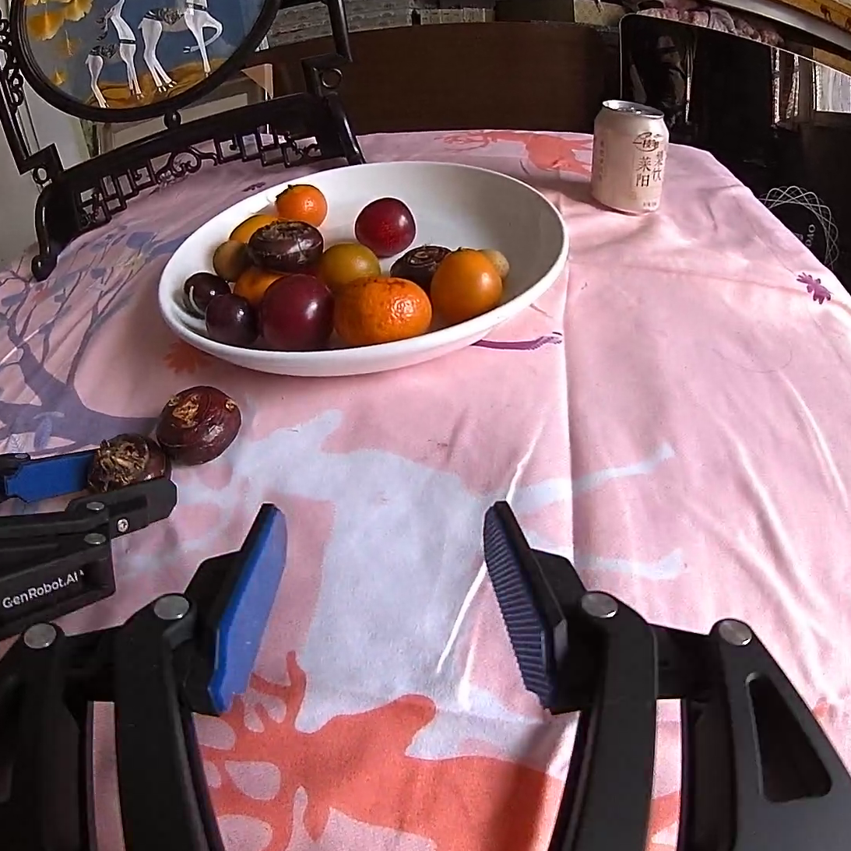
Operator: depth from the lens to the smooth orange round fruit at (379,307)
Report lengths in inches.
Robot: 8.1 in
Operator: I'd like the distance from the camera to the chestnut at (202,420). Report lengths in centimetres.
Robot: 20.3 cm
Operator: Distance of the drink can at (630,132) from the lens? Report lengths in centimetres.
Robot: 29.7 cm
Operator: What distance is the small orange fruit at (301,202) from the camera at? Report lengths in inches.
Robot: 12.9 in
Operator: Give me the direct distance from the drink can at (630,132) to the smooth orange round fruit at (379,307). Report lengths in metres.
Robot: 0.268 m
